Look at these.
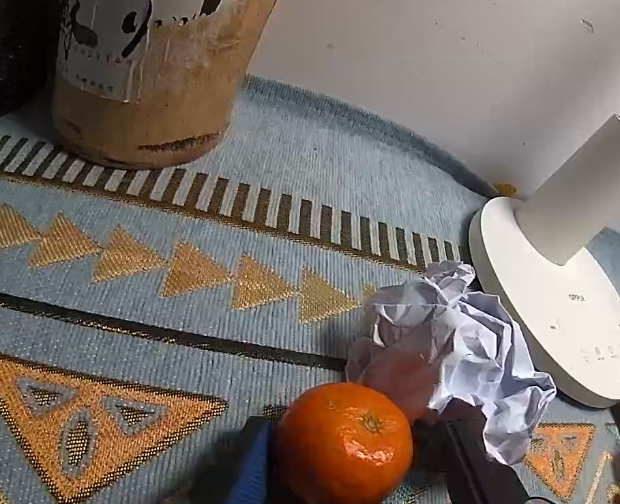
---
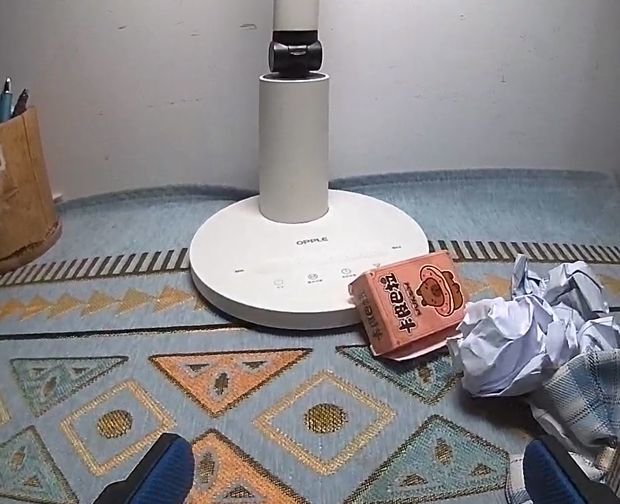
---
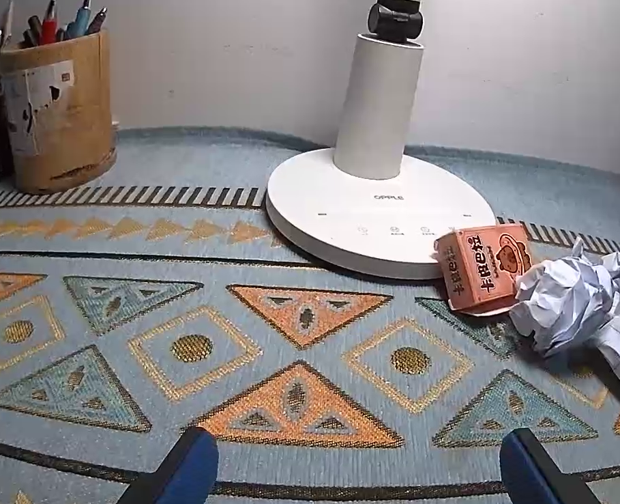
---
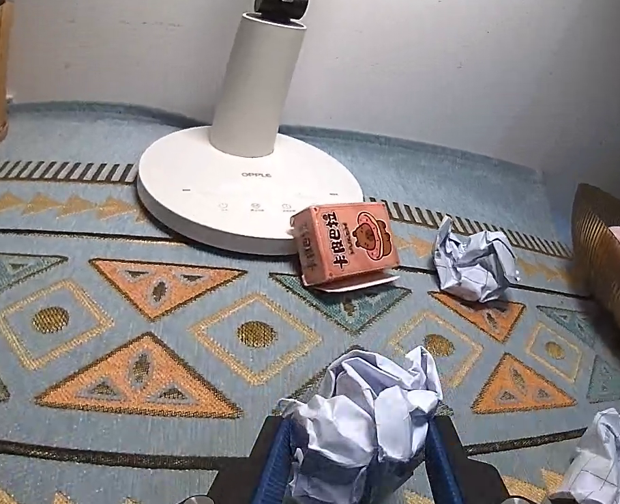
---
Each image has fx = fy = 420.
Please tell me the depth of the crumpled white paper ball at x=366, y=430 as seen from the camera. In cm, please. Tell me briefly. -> Around 9.6 cm.
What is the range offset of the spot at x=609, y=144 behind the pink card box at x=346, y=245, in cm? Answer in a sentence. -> The spot at x=609, y=144 is farther by 18.4 cm.
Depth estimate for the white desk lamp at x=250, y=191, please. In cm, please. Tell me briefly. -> Around 26.2 cm.
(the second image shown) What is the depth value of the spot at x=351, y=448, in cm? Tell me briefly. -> Close to 16.0 cm.
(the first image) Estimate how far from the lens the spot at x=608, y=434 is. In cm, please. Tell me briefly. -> 18.1 cm from the camera.
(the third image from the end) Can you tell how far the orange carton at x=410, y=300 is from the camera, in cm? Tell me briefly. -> About 20.1 cm.
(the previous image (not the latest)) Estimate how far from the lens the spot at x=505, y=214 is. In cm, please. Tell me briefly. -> About 31.6 cm from the camera.
